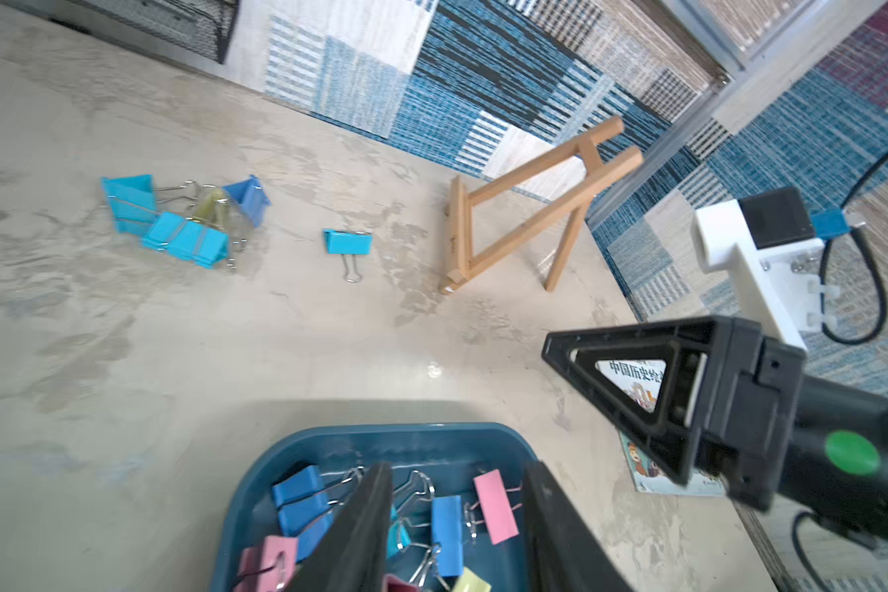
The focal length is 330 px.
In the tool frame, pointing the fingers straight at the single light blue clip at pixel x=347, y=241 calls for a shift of 132 millimeters to the left and 42 millimeters down.
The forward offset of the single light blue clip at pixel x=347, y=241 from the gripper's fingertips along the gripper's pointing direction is 306 millimeters.
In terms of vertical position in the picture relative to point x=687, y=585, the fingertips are further up.
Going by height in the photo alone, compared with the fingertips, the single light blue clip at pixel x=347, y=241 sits higher.
